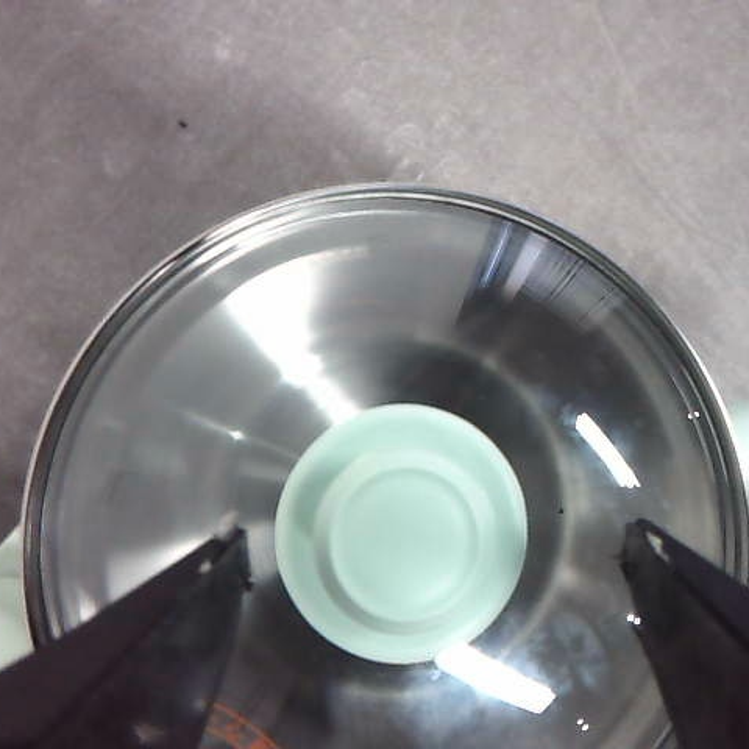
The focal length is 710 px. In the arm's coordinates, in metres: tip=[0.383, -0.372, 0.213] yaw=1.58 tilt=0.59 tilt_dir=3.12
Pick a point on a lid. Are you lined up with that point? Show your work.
Lid: pixel (397, 532)
Spot straight below the gripper: (443, 545)
Error right in the image ≈ -0.008 m
Error up in the image ≈ 0.002 m
Image right, in the arm's axes = (cos(yaw), sin(yaw)) = (cos(1.58), sin(1.58)) = (-0.009, 1.000)
Image up, in the arm's axes = (-sin(yaw), cos(yaw)) = (-1.000, -0.009)
Move = error right * image right + error up * image up = -0.008 * (-0.009, 1.000) + 0.002 * (-1.000, -0.009) = (-0.002, -0.008) m
Goal = tip + move = (0.383, -0.372) + (-0.002, -0.008) = (0.381, -0.380) m
Length of the move = sqrt((-0.002)^2 + (-0.008)^2) = 0.008 m
Lined up (within 0.02 m)? 0.008 < 0.02, so yes
